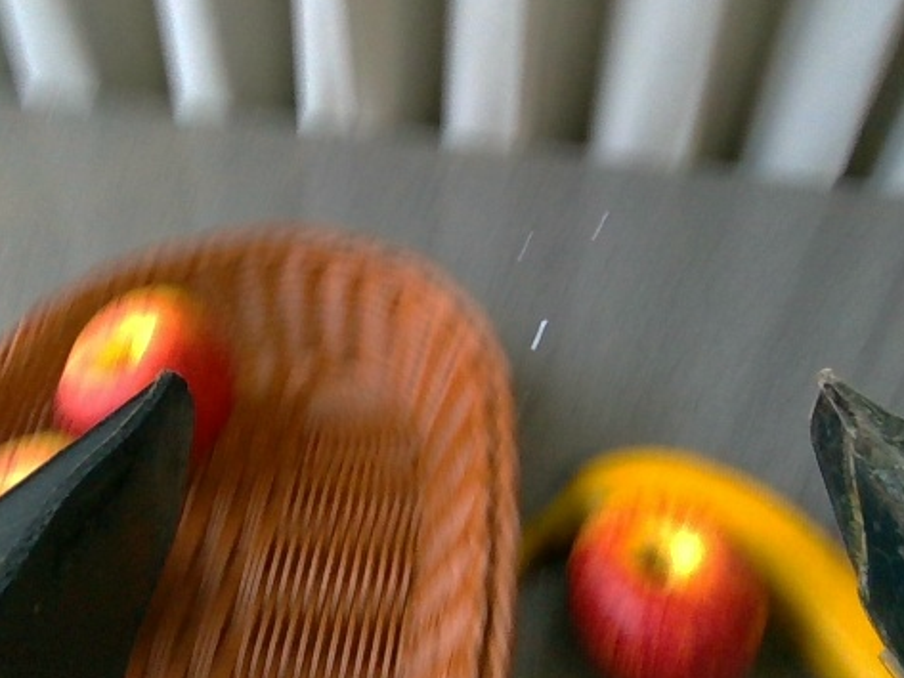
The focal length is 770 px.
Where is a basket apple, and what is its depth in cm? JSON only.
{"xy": [669, 606], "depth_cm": 24.2}
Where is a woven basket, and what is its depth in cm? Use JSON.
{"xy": [343, 554], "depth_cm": 29.6}
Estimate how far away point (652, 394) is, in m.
0.396
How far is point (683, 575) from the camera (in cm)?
24.8
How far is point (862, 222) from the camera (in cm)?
51.4
